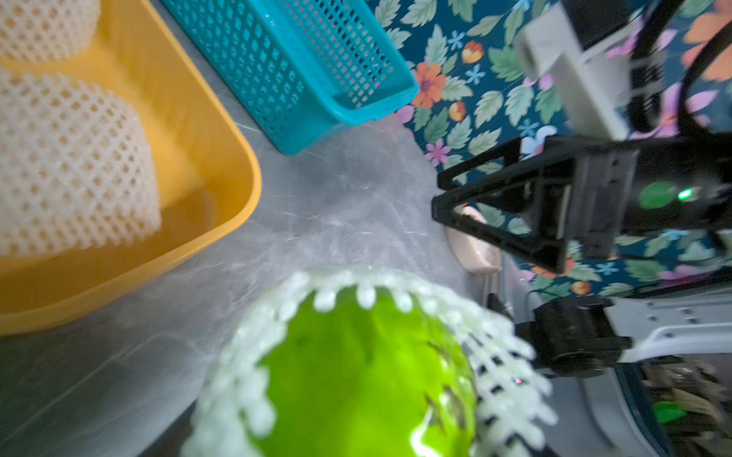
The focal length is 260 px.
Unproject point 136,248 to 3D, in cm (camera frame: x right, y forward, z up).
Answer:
(-14.4, 17.0, -1.2)

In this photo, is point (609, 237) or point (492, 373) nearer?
point (492, 373)

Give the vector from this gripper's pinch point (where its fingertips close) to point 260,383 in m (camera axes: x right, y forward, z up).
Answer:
(-0.023, -0.033, 0.015)

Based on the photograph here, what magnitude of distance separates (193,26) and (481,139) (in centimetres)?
55.8

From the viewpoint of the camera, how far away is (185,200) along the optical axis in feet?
0.66

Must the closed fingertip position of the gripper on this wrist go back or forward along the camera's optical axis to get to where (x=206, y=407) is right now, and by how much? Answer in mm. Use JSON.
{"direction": "back", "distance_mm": 33}

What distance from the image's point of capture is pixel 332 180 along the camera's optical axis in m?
0.34

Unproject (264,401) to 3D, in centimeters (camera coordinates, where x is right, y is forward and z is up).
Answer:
(-2.1, 6.0, -3.8)

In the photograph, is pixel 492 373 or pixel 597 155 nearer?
pixel 492 373

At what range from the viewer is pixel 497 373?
0.07m

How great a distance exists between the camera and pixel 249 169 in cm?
17.7

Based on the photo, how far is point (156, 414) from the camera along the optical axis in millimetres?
147

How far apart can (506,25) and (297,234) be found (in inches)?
21.25

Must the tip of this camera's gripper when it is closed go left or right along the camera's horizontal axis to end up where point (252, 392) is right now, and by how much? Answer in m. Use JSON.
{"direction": "left", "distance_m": 0.024}

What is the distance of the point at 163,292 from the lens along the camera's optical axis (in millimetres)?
173

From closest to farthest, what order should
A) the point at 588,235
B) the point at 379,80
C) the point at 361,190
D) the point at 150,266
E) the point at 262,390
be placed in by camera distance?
the point at 262,390
the point at 150,266
the point at 588,235
the point at 361,190
the point at 379,80

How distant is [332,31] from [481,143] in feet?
1.29

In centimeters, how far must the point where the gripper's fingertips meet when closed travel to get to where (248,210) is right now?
11.3

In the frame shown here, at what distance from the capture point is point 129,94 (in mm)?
202

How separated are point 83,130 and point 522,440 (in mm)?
245

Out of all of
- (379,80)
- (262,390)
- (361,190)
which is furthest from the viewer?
(379,80)

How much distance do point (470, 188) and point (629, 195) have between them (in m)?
0.09

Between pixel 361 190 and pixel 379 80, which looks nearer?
pixel 361 190

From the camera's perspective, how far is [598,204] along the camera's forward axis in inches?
5.26

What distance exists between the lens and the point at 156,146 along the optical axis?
0.20 metres

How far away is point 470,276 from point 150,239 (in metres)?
0.47

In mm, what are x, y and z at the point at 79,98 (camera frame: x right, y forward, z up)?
(-170, 158, 77)
